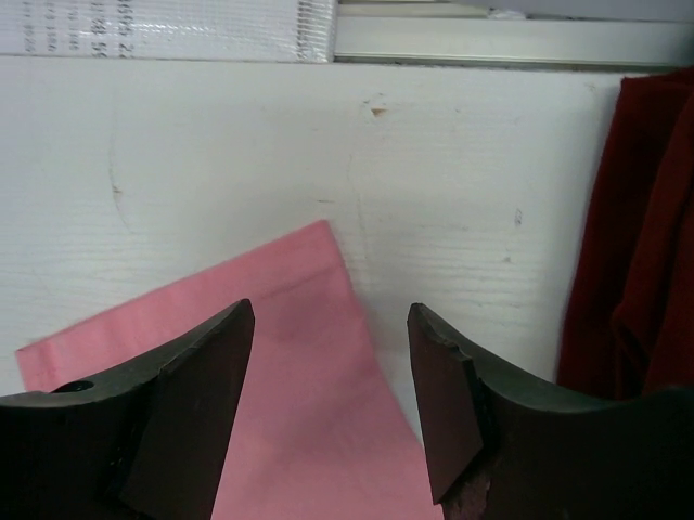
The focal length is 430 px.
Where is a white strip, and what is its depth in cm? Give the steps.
Position in the image: (620, 43)
Opposite edges: (514, 62), (515, 21)
Size in the image = sqrt((515 - 514)^2 + (62 - 21)^2) = 41 px
True size ≈ 2.1 cm
Depth = focal length * true size / size in the image = 430 * 2.1 / 41 = 22.0 cm
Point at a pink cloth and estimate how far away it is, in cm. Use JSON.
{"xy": [323, 446], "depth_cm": 19.9}
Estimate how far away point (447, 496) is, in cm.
9.8
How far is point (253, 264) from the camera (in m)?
0.20
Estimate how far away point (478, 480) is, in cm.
7.7
